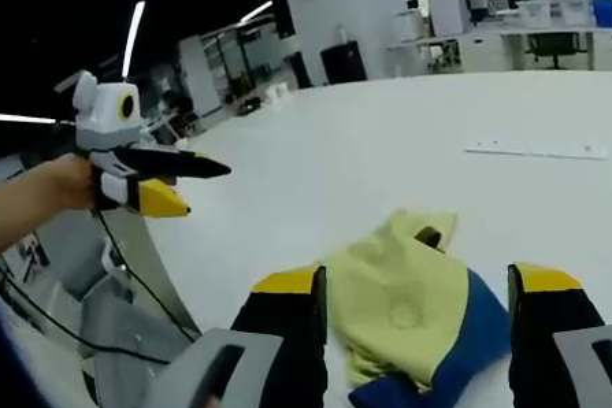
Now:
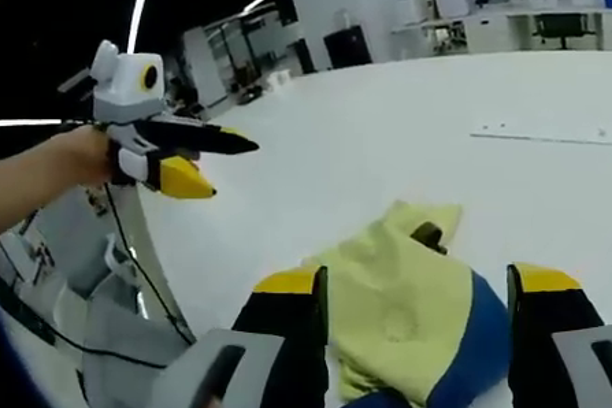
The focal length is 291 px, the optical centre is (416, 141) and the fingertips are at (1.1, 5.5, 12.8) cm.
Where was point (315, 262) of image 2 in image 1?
[318, 262]
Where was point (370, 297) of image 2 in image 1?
[378, 291]
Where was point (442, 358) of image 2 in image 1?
[444, 343]
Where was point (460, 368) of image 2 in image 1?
[460, 351]
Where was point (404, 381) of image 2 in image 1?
[411, 363]
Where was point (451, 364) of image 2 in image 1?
[452, 348]
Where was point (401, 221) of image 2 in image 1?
[405, 225]
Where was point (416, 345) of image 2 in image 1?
[420, 332]
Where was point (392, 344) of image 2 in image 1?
[399, 331]
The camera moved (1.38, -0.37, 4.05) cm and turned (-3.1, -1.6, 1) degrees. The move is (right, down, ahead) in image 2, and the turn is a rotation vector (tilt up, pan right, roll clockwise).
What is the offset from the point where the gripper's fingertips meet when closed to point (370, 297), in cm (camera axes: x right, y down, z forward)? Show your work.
In image 1: (378, 291)
Lens distortion: too large to triangulate
Depth ≈ 23.3 cm
Right of the camera ≈ -4.2 cm
Down from the camera ≈ 14.1 cm
From the fingertips = (right, down, depth) - fingertips = (-4.2, 14.1, 23.3) - (1.1, 5.5, 12.8) = (-5.3, 8.6, 10.5) cm
Is that point where the fingertips would close? no
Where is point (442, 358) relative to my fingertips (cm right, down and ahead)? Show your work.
In image 1: (444, 343)
Lens distortion: too large to triangulate
Depth ≈ 18.3 cm
Right of the camera ≈ 2.1 cm
Down from the camera ≈ 17.3 cm
From the fingertips = (right, down, depth) - fingertips = (2.1, 17.3, 18.3) - (1.1, 5.5, 12.8) = (1.0, 11.8, 5.5) cm
Is that point where the fingertips would close? no
